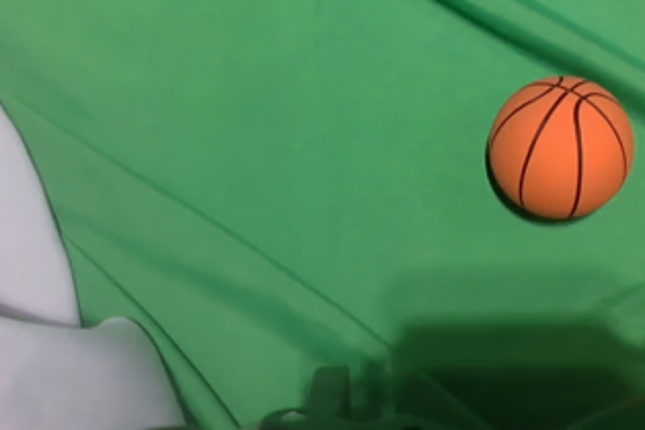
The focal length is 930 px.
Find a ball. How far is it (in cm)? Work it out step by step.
Location: (561, 151)
Opposite edges: (487, 148), (633, 148)
Apparent span = 633 - 487 = 146 px
Physical span ≈ 5.9 cm
Distance from the camera = focal length * physical span / apparent span = 930 * 5.9 / 146 = 37.6 cm
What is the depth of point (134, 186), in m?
0.425
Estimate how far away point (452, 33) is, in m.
0.423
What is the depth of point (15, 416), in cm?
33.6
